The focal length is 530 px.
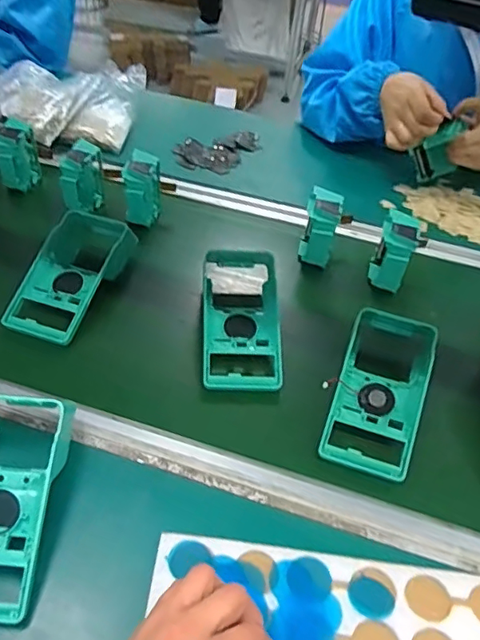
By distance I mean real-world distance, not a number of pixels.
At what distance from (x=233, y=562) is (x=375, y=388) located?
23.4 centimetres

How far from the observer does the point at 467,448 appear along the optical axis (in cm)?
51.1

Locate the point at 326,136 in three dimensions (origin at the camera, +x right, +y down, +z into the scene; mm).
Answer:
(147, -308, 994)

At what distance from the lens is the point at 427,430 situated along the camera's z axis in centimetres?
52.8

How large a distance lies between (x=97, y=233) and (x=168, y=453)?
35.4 cm

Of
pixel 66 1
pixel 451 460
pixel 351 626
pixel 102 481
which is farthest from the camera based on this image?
pixel 66 1

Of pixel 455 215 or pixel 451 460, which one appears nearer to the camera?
pixel 451 460

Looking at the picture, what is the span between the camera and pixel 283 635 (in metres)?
0.341

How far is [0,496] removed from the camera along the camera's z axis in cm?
38.7

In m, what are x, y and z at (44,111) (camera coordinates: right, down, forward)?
(-0.308, -0.317, 0.875)

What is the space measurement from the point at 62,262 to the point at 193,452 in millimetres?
326

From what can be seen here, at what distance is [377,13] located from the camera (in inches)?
37.99

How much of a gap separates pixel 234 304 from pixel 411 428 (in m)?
0.254

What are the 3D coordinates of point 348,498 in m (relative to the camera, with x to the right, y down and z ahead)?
(0.097, 0.160, 0.453)

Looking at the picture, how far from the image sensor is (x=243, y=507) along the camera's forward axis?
0.456 metres

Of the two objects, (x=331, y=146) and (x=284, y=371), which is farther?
(x=331, y=146)

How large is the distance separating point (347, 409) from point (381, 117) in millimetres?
581

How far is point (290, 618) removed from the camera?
1.149 feet

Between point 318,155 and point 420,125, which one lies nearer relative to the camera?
point 420,125

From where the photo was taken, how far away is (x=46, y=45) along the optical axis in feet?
3.814

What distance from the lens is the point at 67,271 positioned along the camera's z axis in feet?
2.036

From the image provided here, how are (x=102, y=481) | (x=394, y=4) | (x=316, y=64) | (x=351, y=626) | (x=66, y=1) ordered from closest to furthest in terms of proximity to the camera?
(x=351, y=626) < (x=102, y=481) < (x=394, y=4) < (x=316, y=64) < (x=66, y=1)

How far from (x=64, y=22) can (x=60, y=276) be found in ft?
2.677
